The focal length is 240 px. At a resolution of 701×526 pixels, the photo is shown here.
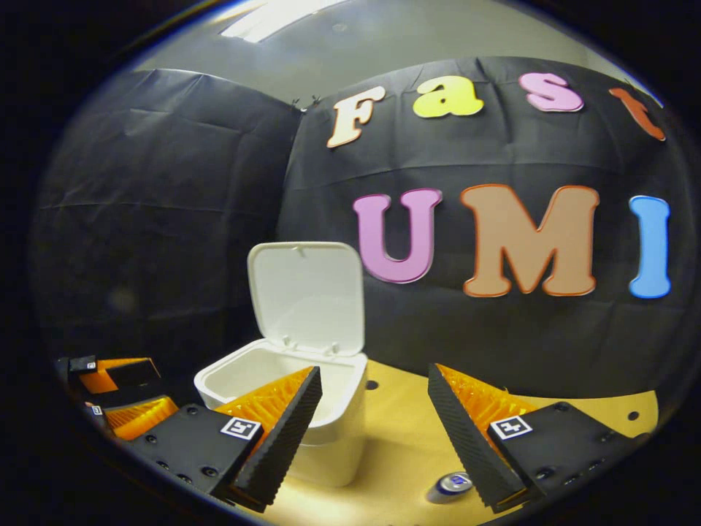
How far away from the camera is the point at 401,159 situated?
27.08 inches

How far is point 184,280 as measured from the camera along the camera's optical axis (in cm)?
95.1

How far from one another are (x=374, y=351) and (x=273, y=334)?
0.487 m

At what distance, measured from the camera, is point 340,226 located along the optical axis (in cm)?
83.4

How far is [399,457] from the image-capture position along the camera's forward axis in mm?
324

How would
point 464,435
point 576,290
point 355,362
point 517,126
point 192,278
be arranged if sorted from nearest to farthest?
1. point 464,435
2. point 355,362
3. point 576,290
4. point 517,126
5. point 192,278

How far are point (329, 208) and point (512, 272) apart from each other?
651mm

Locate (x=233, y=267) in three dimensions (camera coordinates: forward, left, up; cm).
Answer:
(96.8, 51.5, -1.1)

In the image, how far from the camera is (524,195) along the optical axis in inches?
18.21

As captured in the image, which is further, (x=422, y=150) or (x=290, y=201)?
(x=290, y=201)

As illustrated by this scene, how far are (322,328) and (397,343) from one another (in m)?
0.443

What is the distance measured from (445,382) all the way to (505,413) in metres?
0.046

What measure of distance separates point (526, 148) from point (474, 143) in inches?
6.07

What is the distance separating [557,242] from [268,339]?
66.9 cm

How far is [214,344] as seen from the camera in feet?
3.333

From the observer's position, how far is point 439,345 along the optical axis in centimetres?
62.3

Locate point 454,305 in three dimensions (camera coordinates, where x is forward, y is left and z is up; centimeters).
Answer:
(59.7, -28.1, -12.7)

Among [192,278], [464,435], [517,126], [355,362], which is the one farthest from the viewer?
[192,278]

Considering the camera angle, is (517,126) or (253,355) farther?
(517,126)

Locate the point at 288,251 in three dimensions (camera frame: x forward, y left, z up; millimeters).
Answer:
(338, 89, 20)

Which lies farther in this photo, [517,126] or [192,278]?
[192,278]

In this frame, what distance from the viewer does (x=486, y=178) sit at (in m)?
0.526

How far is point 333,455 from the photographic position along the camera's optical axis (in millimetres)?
192
